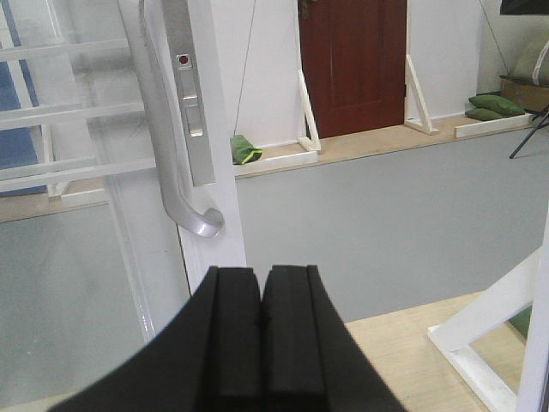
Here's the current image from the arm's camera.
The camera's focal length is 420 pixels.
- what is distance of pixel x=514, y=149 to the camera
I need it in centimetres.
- Roughly 280.1 centimetres.
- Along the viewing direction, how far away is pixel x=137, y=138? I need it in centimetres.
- Roughly 48.3 centimetres.
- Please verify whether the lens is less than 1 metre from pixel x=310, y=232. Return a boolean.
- false
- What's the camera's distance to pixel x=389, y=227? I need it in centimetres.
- Roughly 205.0 centimetres.
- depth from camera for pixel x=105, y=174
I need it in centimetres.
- Its depth is about 49.2 centimetres.
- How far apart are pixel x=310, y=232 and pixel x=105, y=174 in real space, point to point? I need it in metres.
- Roughly 1.669 metres.
